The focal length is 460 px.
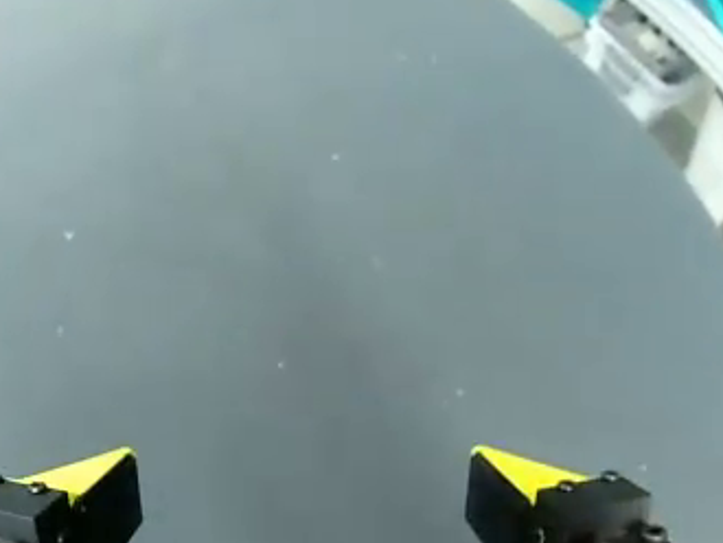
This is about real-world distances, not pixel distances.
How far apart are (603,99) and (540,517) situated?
0.47 meters

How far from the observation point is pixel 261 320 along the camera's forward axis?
11.79 inches

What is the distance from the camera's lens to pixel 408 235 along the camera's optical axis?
333 millimetres

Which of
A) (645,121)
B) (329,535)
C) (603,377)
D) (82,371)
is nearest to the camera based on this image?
(329,535)

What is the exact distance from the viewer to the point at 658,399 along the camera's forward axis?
29.4 centimetres

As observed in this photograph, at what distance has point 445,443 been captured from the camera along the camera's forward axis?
0.904 ft

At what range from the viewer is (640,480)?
270mm

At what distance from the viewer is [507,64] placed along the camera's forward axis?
42.5 centimetres

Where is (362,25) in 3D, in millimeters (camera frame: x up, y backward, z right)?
(255, -435, 7)

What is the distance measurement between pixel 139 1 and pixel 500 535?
61.1cm

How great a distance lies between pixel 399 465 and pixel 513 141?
27.8 centimetres

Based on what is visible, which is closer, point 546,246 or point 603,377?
point 603,377

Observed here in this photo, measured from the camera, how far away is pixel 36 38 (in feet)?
1.40

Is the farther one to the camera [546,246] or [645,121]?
[645,121]

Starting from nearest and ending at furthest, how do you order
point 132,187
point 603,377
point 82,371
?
1. point 82,371
2. point 603,377
3. point 132,187

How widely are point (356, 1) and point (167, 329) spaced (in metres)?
0.40

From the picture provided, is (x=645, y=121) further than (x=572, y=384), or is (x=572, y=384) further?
(x=645, y=121)

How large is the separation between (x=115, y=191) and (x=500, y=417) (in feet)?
1.10

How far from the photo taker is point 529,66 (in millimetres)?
427

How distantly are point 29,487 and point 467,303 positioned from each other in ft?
0.93

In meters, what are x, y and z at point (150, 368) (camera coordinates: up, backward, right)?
(-0.065, -0.280, -0.138)

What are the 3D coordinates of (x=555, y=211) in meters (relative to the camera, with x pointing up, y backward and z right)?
(0.049, -0.353, 0.158)

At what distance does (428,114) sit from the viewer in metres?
0.39
